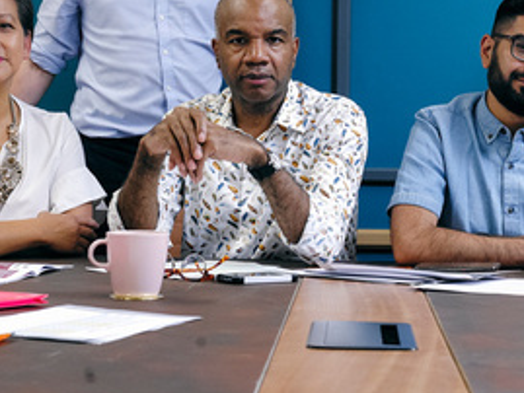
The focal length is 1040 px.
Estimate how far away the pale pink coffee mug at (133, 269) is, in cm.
137.3
